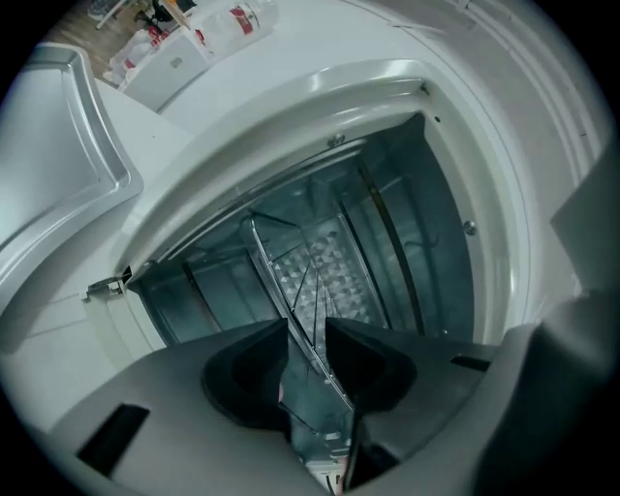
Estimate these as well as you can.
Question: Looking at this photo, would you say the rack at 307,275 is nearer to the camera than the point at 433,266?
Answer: no

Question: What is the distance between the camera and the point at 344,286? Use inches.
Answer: 11.7 in

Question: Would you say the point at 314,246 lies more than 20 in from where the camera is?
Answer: no

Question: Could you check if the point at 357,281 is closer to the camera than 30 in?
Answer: yes

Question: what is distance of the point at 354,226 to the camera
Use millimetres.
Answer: 234 mm

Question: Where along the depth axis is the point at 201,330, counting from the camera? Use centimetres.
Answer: 12.4 cm

